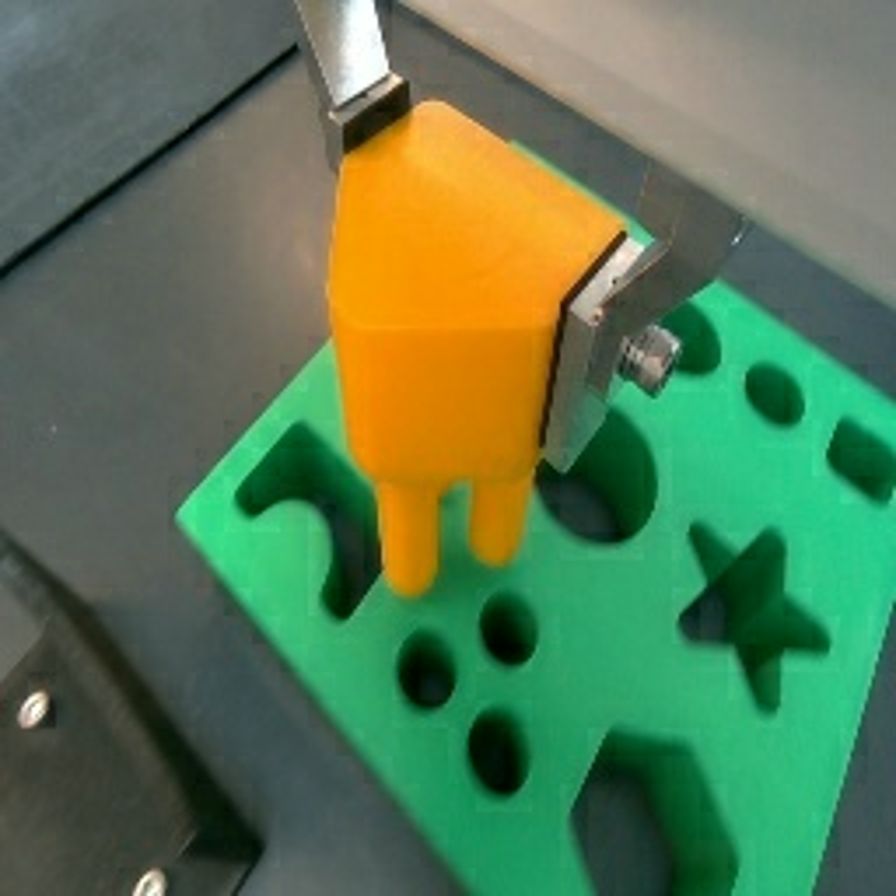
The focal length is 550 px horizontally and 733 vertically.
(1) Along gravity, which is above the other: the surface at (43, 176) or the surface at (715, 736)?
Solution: the surface at (715, 736)
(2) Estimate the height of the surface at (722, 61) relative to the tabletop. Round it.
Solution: 8 in
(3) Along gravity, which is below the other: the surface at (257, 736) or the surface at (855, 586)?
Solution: the surface at (257, 736)
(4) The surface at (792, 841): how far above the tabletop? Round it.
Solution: 2 in
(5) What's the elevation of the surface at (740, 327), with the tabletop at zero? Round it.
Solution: 2 in
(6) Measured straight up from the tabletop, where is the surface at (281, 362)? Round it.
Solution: 0 in
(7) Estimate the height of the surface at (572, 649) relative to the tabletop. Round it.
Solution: 2 in
